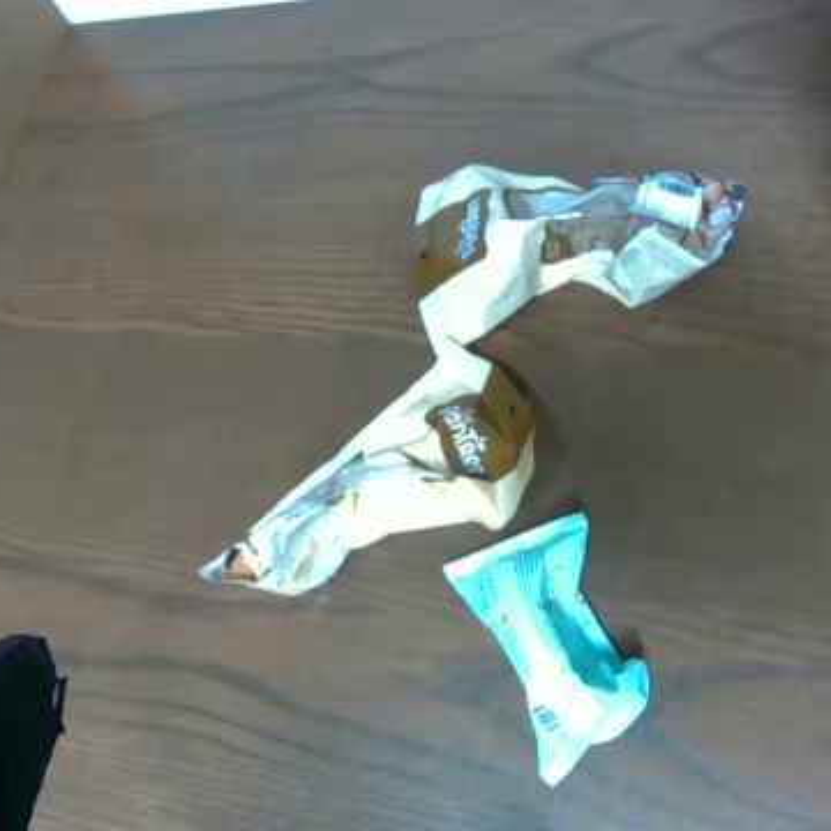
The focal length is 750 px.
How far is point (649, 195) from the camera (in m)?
0.481
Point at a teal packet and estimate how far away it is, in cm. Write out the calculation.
Position in the image: (515, 580)
Edge pixels: (512, 539), (608, 739)
Size in the image = sqrt((608 - 512)^2 + (739 - 539)^2) = 222 px
Physical size ≈ 11.3 cm
Depth = focal length * physical size / size in the image = 750 * 11.3 / 222 = 38.2 cm
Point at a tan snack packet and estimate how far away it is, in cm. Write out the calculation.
Position in the image: (435, 469)
Edge pixels: (302, 592), (521, 391)
Size in the image = sqrt((521 - 302)^2 + (592 - 391)^2) = 297 px
Physical size ≈ 17.7 cm
Depth = focal length * physical size / size in the image = 750 * 17.7 / 297 = 44.7 cm
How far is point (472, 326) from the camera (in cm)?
48.7
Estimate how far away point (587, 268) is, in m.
0.492
